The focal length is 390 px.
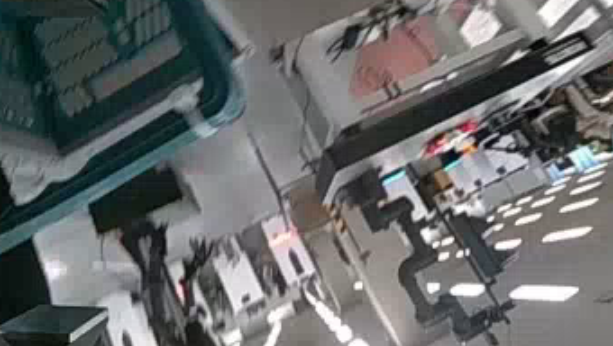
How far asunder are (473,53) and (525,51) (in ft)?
1.158

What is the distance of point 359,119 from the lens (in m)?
1.500

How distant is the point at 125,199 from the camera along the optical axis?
243.4 cm

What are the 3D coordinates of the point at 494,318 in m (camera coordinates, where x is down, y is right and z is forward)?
(0.623, 0.806, 1.693)

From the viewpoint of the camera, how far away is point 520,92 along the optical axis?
1.703m

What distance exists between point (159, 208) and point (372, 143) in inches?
61.25

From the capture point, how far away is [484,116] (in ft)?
5.881

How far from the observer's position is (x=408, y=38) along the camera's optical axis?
227.1 cm

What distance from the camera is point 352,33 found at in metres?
1.811

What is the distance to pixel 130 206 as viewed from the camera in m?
2.416

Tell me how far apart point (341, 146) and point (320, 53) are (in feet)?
1.386

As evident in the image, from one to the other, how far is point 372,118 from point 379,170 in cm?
29.0

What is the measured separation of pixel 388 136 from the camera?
1.437 m

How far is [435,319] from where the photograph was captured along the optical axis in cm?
163.8

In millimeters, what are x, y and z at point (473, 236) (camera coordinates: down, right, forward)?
(671, 1746, 4136)

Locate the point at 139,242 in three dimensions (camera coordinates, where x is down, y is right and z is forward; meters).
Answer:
(0.443, -1.065, 2.482)

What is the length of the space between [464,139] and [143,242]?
1991mm

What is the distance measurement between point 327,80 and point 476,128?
897 millimetres
